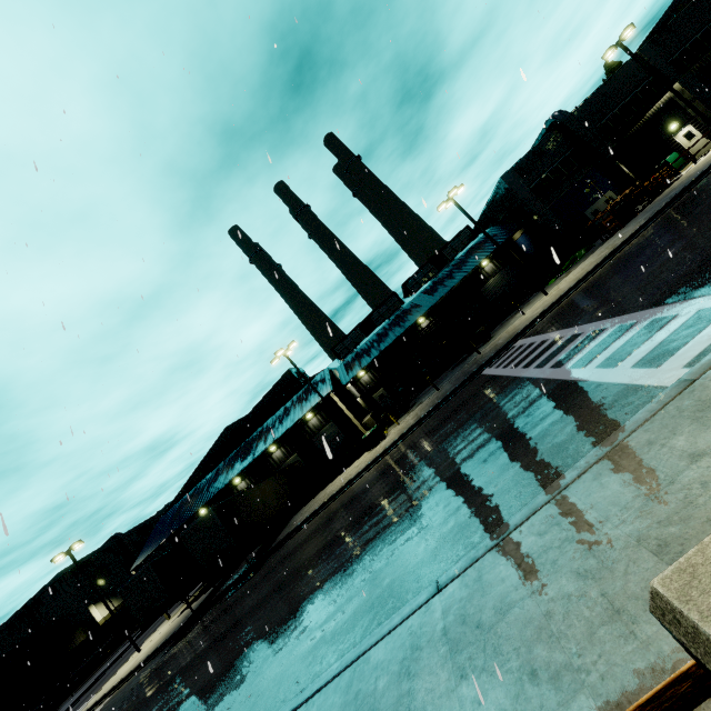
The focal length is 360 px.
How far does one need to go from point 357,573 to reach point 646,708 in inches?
354

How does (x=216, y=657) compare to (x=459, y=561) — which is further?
(x=216, y=657)

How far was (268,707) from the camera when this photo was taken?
23.2 ft

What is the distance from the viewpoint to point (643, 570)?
3430mm

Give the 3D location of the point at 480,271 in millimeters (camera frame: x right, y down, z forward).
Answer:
(14139, -9489, 40219)

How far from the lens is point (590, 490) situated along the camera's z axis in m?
4.93

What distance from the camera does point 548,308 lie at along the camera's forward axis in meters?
20.3

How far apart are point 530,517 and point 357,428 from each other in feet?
99.7

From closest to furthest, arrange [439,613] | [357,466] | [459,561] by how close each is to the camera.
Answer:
[439,613], [459,561], [357,466]

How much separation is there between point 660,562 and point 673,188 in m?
28.7

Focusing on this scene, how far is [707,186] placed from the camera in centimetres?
1714

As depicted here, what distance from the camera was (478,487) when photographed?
27.2 feet

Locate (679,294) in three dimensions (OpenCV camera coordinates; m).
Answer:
(8.13, -1.52, 8.92)

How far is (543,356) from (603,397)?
6.45 m

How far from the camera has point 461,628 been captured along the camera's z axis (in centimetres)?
457

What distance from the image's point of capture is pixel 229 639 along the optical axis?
1316 cm

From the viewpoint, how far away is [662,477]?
420 cm

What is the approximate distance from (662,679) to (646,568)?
39.9 inches

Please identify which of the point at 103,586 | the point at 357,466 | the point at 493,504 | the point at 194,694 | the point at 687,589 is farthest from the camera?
the point at 103,586

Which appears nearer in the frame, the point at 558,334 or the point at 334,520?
the point at 558,334

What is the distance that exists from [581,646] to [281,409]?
3418 centimetres

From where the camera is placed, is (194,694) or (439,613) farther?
(194,694)

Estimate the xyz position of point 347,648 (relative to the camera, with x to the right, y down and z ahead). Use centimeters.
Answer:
(-16, 554, 672)
